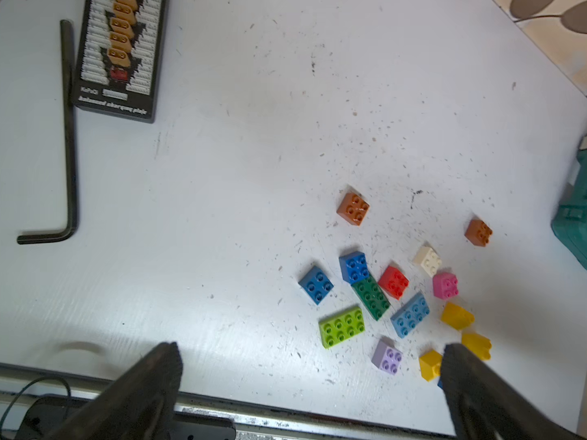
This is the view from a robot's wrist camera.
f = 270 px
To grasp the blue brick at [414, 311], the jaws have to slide right.
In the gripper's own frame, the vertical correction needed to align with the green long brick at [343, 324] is 21.5 cm down.
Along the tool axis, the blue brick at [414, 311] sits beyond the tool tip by 23.6 cm.
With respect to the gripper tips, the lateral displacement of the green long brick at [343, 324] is 4.4 cm right.
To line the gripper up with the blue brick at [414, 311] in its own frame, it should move 15.7 cm right and 23.4 cm down.
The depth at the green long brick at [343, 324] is 36.8 cm.
